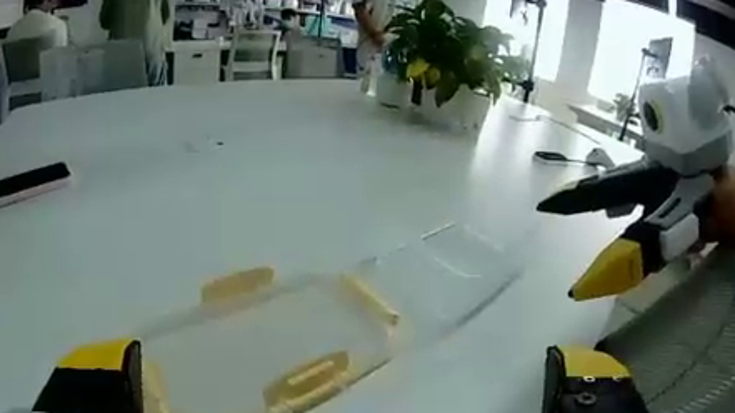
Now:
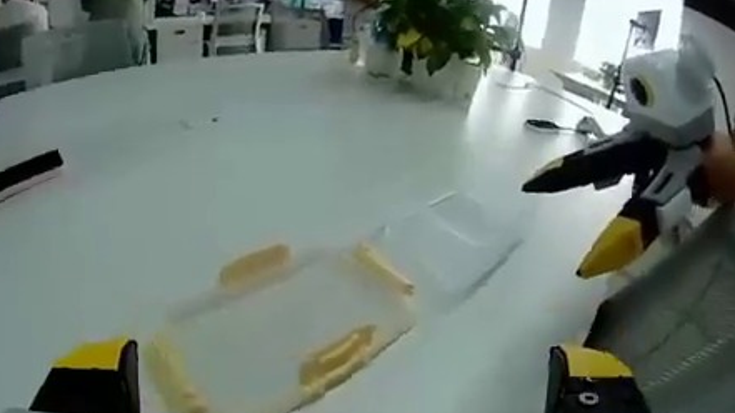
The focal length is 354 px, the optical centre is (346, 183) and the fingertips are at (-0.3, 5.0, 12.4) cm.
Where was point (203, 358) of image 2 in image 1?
[177, 371]
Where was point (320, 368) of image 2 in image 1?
[289, 391]
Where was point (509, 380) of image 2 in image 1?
[502, 411]
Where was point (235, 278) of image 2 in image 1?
[216, 298]
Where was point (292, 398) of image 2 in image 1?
out of view
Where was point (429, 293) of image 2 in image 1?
[415, 324]
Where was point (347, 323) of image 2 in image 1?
[322, 348]
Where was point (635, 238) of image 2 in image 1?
[636, 260]
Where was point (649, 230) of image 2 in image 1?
[651, 254]
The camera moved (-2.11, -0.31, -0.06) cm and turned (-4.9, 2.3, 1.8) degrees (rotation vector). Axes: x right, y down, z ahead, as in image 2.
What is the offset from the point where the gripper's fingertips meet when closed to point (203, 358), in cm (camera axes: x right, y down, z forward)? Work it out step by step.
In image 1: (177, 371)
Lens distortion: too large to triangulate
Estimated depth ≈ 20.1 cm
Right of the camera ≈ -9.6 cm
Down from the camera ≈ 11.7 cm
From the fingertips = (right, down, depth) - fingertips = (-9.6, 11.7, 20.1) - (-0.3, 5.0, 12.4) = (-9.3, 6.7, 7.7) cm
If I closed now, would that point be between the fingertips? no
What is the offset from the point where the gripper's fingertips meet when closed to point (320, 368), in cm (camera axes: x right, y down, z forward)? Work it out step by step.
In image 1: (289, 391)
Lens distortion: too large to triangulate
Estimated depth ≈ 18.9 cm
Right of the camera ≈ -1.5 cm
Down from the camera ≈ 11.0 cm
From the fingertips = (right, down, depth) - fingertips = (-1.5, 11.0, 18.9) - (-0.3, 5.0, 12.4) = (-1.2, 6.0, 6.5) cm
If I closed now, would that point be between the fingertips? no
